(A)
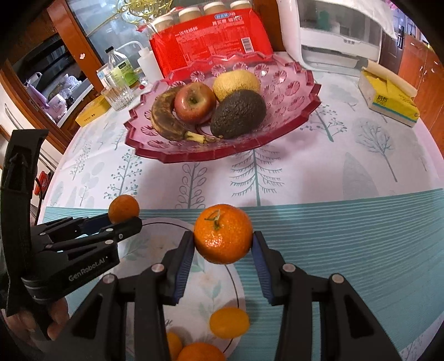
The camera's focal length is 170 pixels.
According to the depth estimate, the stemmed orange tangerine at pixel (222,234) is 105mm from the camera.
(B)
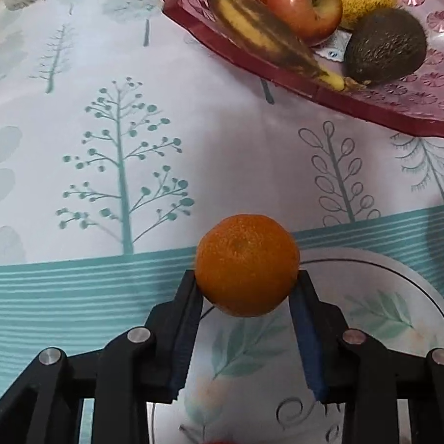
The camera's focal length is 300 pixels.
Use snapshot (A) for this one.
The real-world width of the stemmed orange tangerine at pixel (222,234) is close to 40mm.
